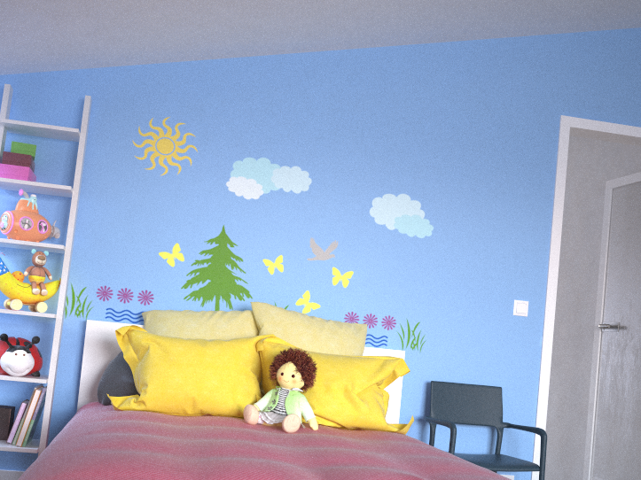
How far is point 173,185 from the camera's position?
12.5 feet

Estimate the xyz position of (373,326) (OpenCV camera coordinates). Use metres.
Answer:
(0.27, 0.44, 3.95)

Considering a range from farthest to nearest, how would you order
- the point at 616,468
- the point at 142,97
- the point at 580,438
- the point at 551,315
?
the point at 580,438 > the point at 616,468 > the point at 551,315 > the point at 142,97

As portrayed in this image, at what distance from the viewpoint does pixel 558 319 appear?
20.1 ft

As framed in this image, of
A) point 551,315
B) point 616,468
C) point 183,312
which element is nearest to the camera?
point 183,312

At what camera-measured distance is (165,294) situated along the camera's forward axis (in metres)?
3.74

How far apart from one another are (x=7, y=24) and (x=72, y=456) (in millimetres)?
1921

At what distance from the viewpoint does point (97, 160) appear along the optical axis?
3.74 meters

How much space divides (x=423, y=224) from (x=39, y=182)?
1.88m

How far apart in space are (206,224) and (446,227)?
1232 millimetres

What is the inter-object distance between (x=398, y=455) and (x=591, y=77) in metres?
2.66

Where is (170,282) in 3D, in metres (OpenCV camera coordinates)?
(-0.72, 0.20, 3.76)

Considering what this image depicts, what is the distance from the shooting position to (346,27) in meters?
3.75

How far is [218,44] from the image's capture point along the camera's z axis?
3728mm

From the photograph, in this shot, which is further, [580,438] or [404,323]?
[580,438]

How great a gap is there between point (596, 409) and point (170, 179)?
3.19 m

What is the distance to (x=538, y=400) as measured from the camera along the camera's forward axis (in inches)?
161

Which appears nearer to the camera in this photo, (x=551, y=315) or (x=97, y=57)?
(x=97, y=57)

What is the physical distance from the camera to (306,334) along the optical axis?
3517 millimetres

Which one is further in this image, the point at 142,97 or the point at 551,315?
the point at 551,315

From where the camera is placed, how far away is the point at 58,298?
11.9 feet

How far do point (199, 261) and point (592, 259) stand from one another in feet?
10.6

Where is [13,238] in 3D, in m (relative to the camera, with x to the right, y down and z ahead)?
(-1.35, -0.01, 3.41)
